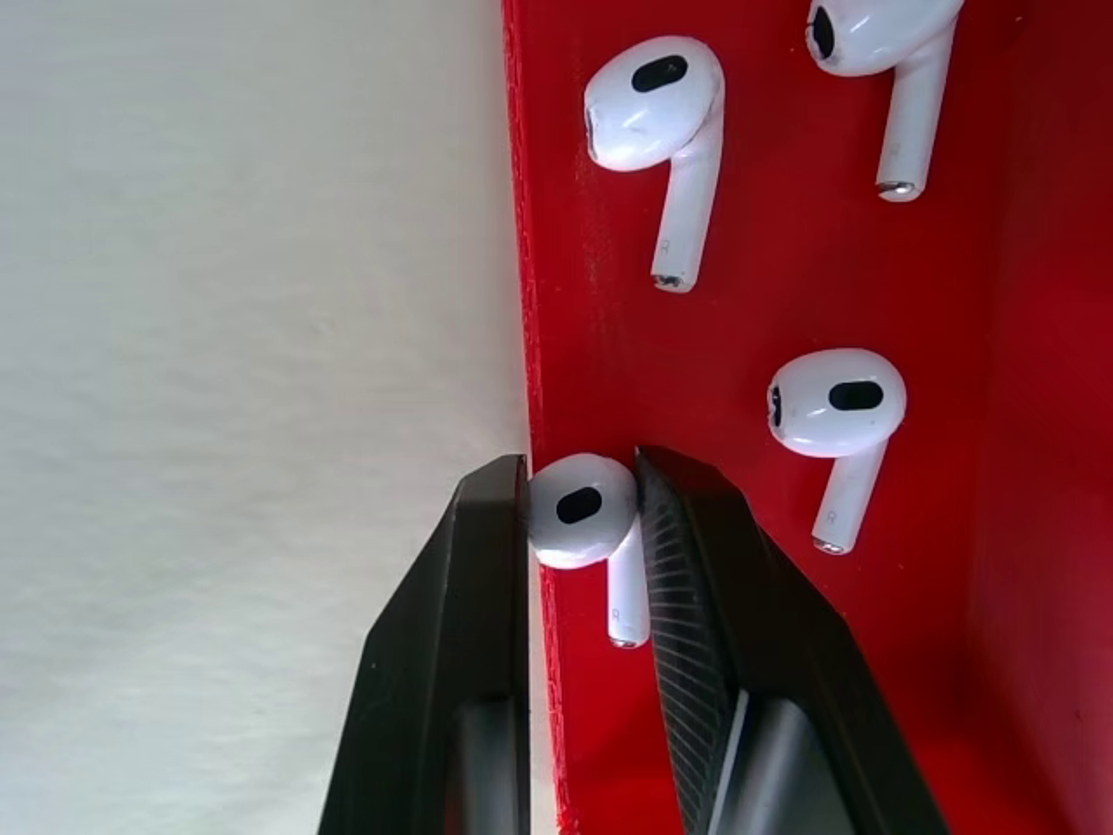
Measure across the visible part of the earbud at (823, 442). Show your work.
Physical size ≈ 1.8 cm
Edges: (769, 421), (880, 464)
Apparent size = √((880 − 769)² + (464 − 421)²) = 119 px
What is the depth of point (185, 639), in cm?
11.6
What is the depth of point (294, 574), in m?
0.115
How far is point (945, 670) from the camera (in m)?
0.115
